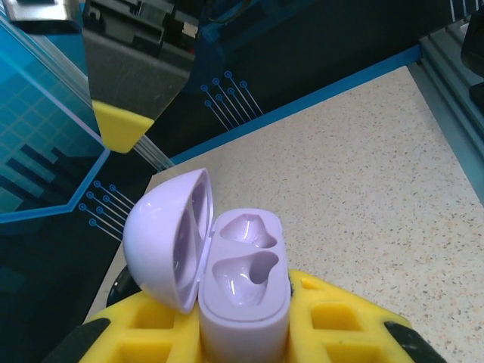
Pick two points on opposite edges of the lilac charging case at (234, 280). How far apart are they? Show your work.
Physical span ~ 4.4 cm
Opposite edges: (152, 190), (286, 337)
Span in pixels = sqrt((286 - 152)**2 + (337 - 190)**2) = 199 px
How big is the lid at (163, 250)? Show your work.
Physical span ~ 3.1 cm
Opposite edges: (154, 298), (179, 175)
Span in pixels = sqrt((179 - 154)**2 + (298 - 175)**2) = 126 px
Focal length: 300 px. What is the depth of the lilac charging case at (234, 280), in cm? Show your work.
Depth = focal length * physical span / span in pixels = 300 * 4.4 / 199 = 6.6 cm
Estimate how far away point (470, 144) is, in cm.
38.6
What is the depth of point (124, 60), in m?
0.160
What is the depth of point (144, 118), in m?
0.171
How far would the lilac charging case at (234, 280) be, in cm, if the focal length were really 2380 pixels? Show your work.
Depth = focal length * physical span / span in pixels = 2380 * 4.4 / 199 = 52.6 cm
